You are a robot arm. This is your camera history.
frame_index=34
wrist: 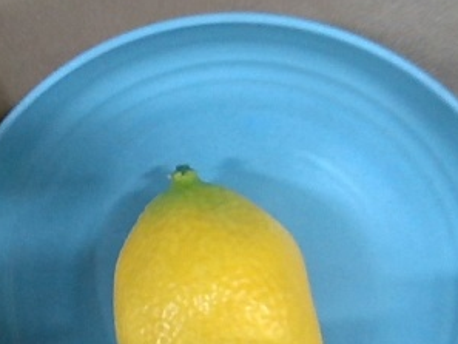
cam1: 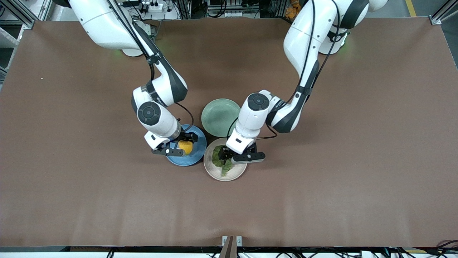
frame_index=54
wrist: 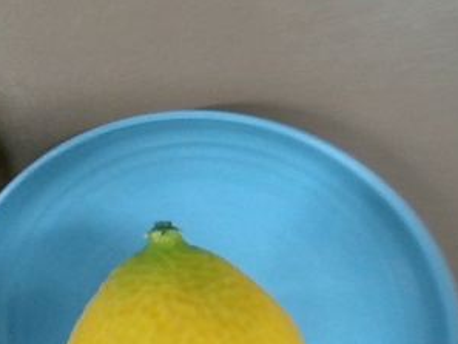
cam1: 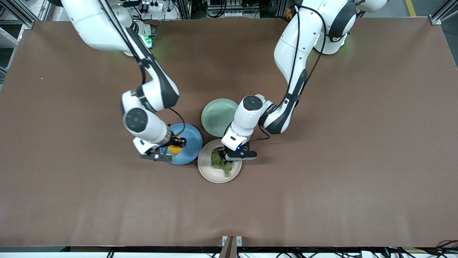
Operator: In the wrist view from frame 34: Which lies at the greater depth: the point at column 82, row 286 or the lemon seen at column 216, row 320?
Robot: point at column 82, row 286
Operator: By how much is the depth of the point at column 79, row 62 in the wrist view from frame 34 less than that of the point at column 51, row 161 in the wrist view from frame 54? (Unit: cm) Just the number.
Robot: 4.0
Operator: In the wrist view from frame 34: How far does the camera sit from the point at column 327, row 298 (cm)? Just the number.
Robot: 20.9
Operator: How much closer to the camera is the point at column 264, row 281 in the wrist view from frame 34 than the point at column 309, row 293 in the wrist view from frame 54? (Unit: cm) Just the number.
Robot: 8.3
